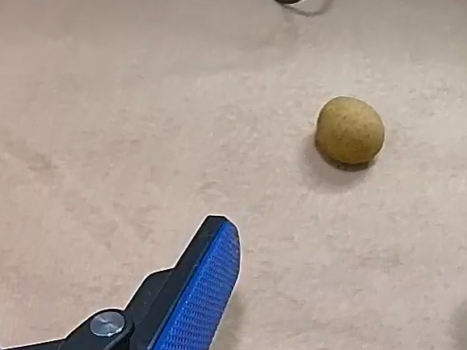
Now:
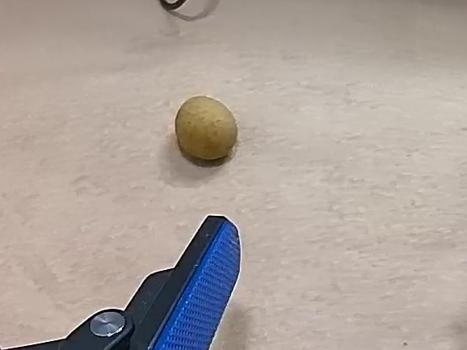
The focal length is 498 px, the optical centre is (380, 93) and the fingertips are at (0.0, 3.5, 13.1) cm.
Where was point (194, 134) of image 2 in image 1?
[344, 137]
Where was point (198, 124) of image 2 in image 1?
[350, 127]
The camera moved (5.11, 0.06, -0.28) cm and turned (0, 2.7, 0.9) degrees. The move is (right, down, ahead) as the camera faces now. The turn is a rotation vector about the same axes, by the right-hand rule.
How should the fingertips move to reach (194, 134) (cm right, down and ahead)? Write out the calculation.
Match in image 1: (344, 137)
Lens distortion: too large to triangulate
Depth by eye ≈ 18.7 cm
Right of the camera ≈ -7.4 cm
Down from the camera ≈ 1.6 cm
Offset = (right, down, depth) − fingertips = (-7.4, 1.6, 18.7) − (0.0, 3.5, 13.1) = (-7.4, -1.9, 5.6) cm
If I closed now, would that point be between the fingertips? no
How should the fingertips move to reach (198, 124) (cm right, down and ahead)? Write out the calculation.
Match in image 1: (350, 127)
Lens distortion: small
With the camera's turn undone = (350, 127) rotated by (0, -2.7, -0.9) degrees = (327, 128)
Shift in x = 327 − 198 = 129 px
Pixels from centre = 327 − 380 = -53 px
Depth = (focal length × move right − pixels from centre × move ahead) ÷ shift = (498 × 5.11 − (-53) × (-0.28)) ÷ 129 = (2544.78 − 14.84) ÷ 129 = 2529.94 ÷ 129 = 19.6 cm
Right of the camera ≈ -7.5 cm
Down from the camera ≈ 1.3 cm
Offset = (right, down, depth) − fingertips = (-7.5, 1.3, 19.6) − (0.0, 3.5, 13.1) = (-7.5, -2.2, 6.5) cm
If I closed now, would that point be between the fingertips? no
